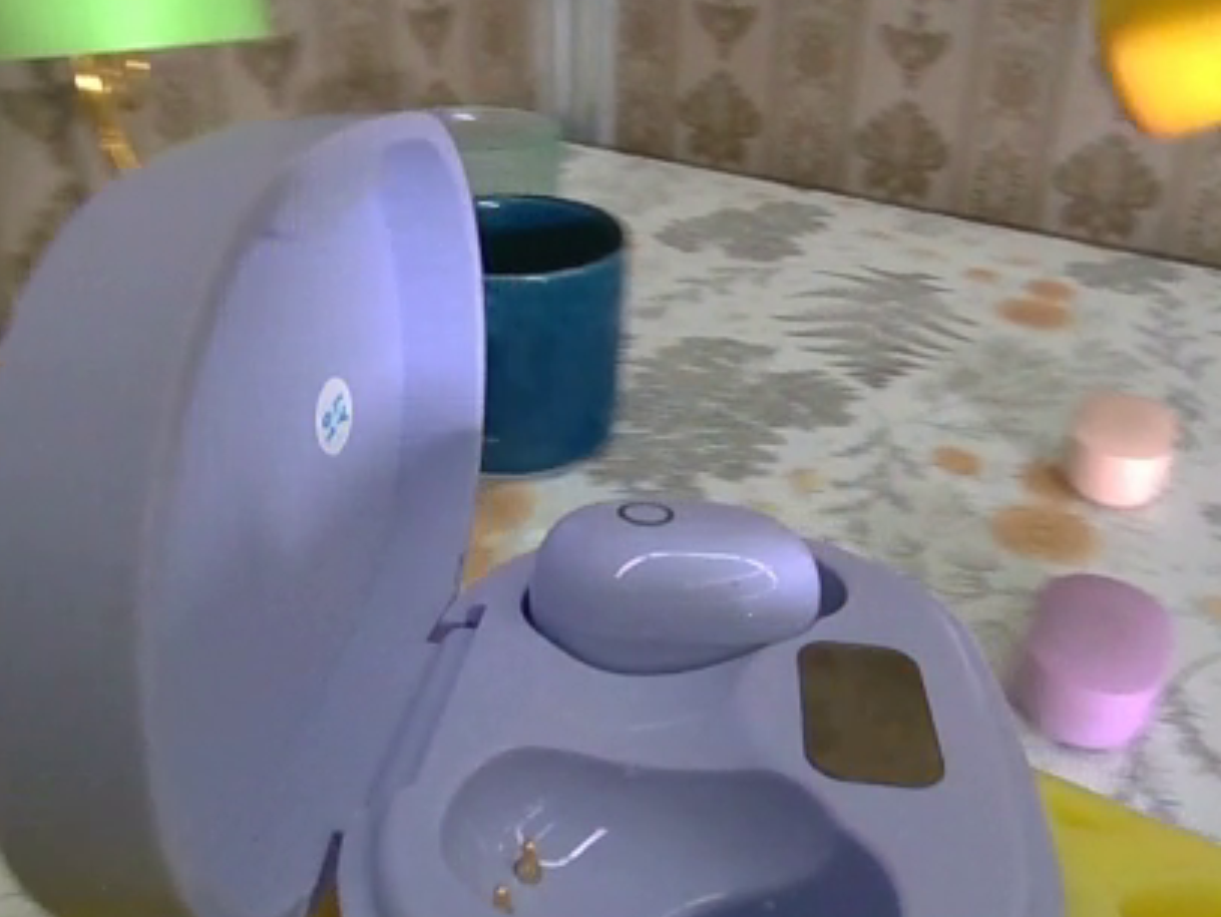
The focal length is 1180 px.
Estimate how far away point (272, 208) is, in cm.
5.4
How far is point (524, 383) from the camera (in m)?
0.42
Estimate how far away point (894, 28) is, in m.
0.79
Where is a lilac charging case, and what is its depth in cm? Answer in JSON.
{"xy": [630, 912], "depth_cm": 6.4}
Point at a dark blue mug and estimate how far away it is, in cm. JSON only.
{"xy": [569, 311], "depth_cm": 41.7}
